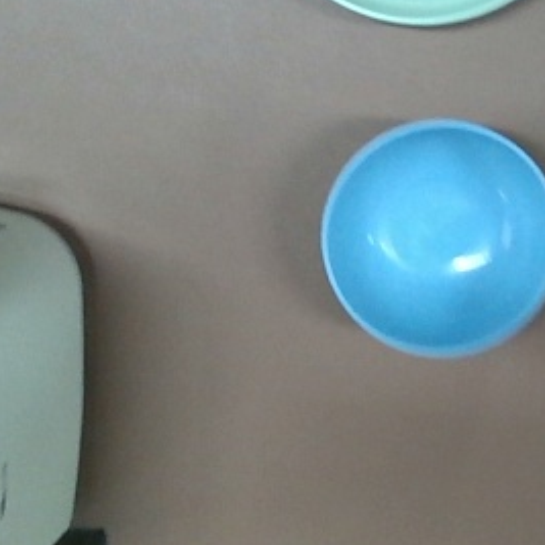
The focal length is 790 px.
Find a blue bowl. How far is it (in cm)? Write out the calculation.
Location: (441, 221)
Edge pixels: (442, 121), (442, 356)
Size in the image = 356 - 121 = 235 px
True size ≈ 13.5 cm
Depth = focal length × true size / size in the image = 790 × 13.5 / 235 = 45.4 cm
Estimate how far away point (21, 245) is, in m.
0.452
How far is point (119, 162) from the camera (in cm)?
49.6
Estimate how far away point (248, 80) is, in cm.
47.9
